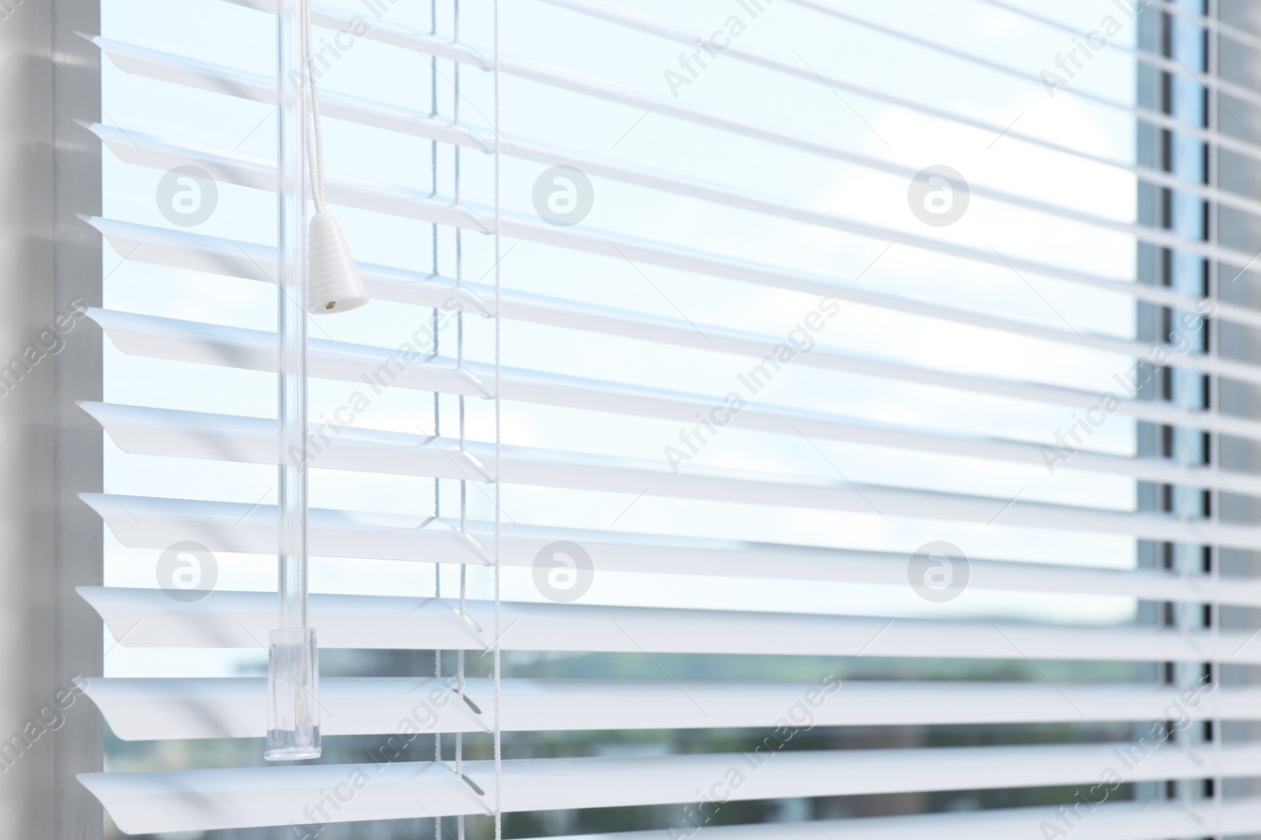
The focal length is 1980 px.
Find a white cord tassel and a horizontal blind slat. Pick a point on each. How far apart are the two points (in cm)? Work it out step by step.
White cord tassel: pixel (331, 269), depth ≈ 61.8 cm
Horizontal blind slat: pixel (665, 632), depth ≈ 73.2 cm
Difference in the image plane ≈ 16.2 cm
Depth difference = 73.2 − 61.8 = 11.4 cm
Straight-line distance = √(difference in the image plane² + depth difference²) = √(16.2² + 11.4²) = 19.8 cm
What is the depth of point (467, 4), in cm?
71.8
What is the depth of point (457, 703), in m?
0.685
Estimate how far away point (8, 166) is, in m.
0.630
